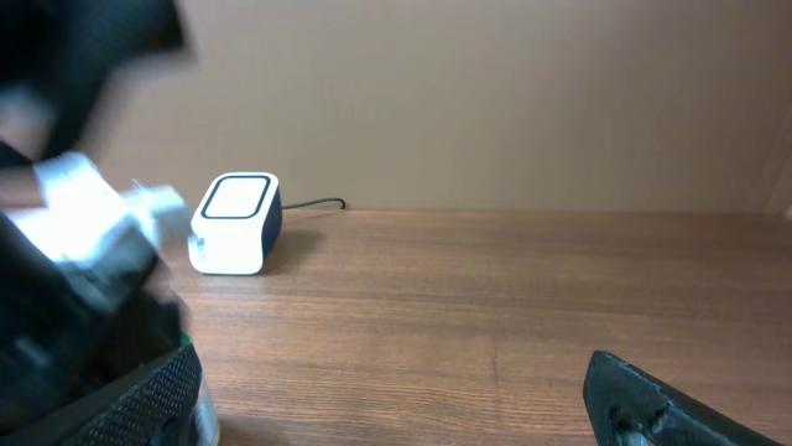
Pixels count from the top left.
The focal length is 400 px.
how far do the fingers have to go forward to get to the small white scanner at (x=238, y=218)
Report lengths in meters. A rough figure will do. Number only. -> 0.36
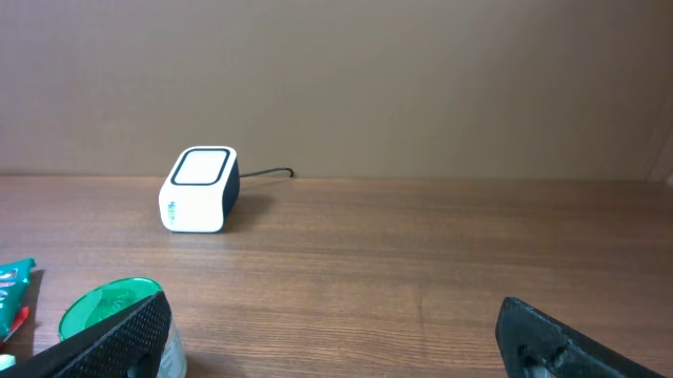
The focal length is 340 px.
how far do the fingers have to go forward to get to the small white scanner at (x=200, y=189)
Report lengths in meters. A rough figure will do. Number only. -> 0.35
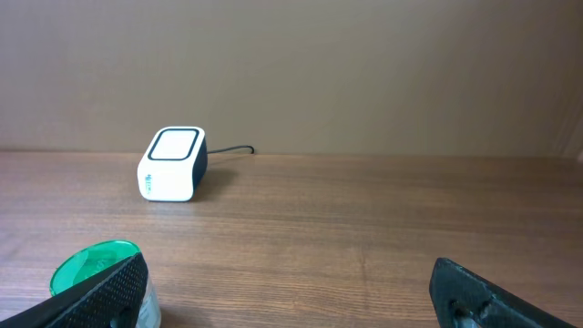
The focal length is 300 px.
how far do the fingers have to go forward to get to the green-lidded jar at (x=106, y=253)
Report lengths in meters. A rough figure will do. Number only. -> 0.12
